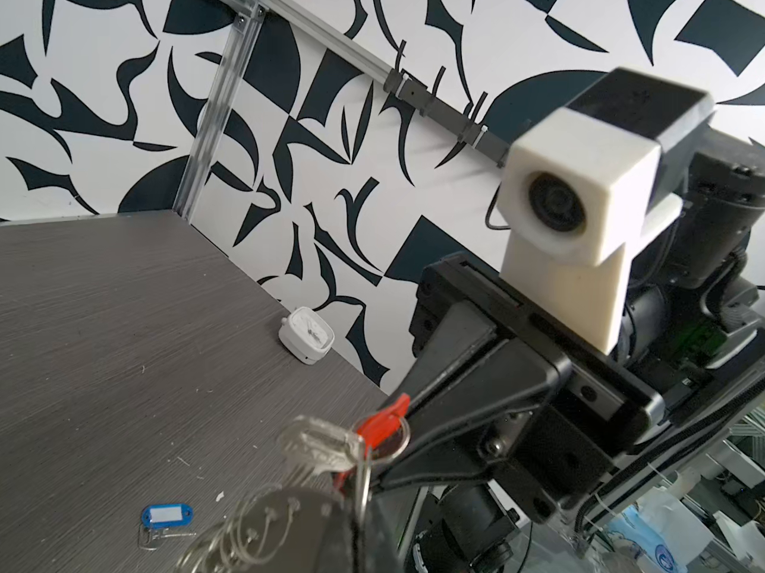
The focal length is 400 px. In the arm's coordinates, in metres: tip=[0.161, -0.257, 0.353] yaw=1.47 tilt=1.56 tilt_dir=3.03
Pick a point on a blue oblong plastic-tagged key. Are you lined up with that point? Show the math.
Blue oblong plastic-tagged key: at (162, 515)
Where the gripper would land if lowered vertically: (350, 530)
Gap right in the image ≈ -0.034 m
Gap up in the image ≈ 0.207 m
Image right, in the arm's axes = (cos(yaw), sin(yaw)) = (cos(1.47), sin(1.47)) = (0.101, 0.995)
Image up, in the arm's axes = (-sin(yaw), cos(yaw)) = (-0.995, 0.101)
Move = gap right * image right + gap up * image up = -0.034 * (0.101, 0.995) + 0.207 * (-0.995, 0.101) = (-0.209, -0.013) m
New position = tip + move = (0.161, -0.257) + (-0.209, -0.013) = (-0.048, -0.270) m
Distance to move = sqrt((-0.209)^2 + (-0.013)^2) = 0.209 m
Lined up (within 0.02 m)? 0.209 >= 0.02, so no
